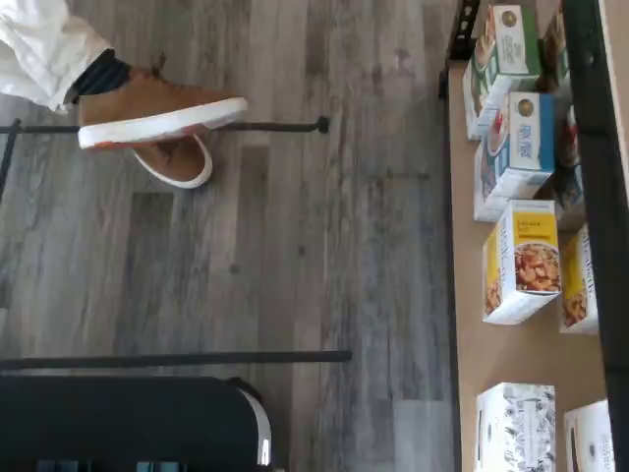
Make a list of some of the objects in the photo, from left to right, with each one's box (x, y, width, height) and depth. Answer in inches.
brown shoe: [79, 68, 168, 80], 38.2 in
brown shoe: [134, 135, 78, 54], 44.3 in
black metal shelf rack: [439, 0, 190, 471], 14.8 in
green and white box: [463, 5, 79, 136], 34.8 in
blue and white box: [475, 92, 80, 129], 33.0 in
yellow and white box: [475, 383, 81, 89], 29.2 in
yellow and white box: [482, 200, 79, 124], 31.1 in
yellow and white box: [560, 226, 39, 108], 34.3 in
yellow and white box: [564, 400, 51, 72], 32.0 in

